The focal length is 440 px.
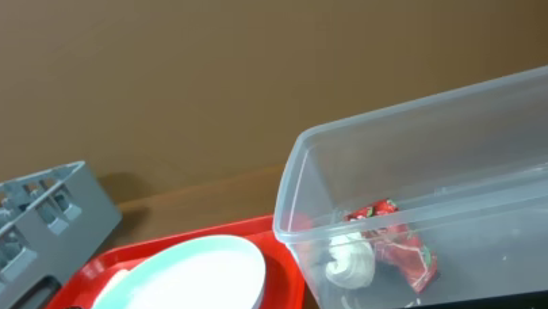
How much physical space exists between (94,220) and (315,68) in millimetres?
367

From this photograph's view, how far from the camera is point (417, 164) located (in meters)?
0.43

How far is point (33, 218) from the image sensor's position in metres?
0.53

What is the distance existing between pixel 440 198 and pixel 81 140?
534 mm

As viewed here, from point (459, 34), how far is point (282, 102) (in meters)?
0.24

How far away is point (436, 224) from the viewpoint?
0.25m

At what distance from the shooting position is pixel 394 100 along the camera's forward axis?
57.4cm

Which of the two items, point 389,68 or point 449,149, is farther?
point 389,68

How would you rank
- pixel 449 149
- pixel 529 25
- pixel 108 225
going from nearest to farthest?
pixel 449 149 < pixel 529 25 < pixel 108 225

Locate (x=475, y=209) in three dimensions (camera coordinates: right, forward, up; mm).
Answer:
(115, 242, -31)

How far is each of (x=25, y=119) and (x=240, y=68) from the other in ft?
1.16

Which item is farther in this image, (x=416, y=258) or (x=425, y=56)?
(x=425, y=56)

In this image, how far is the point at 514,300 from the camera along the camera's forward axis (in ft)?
0.80

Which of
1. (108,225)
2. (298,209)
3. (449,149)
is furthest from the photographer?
(108,225)

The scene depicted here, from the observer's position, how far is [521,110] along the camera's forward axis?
0.38 metres

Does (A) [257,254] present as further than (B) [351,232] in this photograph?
Yes

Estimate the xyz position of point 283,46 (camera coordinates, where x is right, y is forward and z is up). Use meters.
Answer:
(0.013, 0.570, 0.138)

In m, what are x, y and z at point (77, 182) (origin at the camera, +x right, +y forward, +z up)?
(-0.264, 0.610, -0.038)

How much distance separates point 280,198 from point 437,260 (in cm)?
12.0

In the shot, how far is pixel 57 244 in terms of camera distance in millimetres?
550

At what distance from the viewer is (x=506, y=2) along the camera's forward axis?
1.637 feet

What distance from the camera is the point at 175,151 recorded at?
669 mm

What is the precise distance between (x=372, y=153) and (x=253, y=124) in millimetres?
240
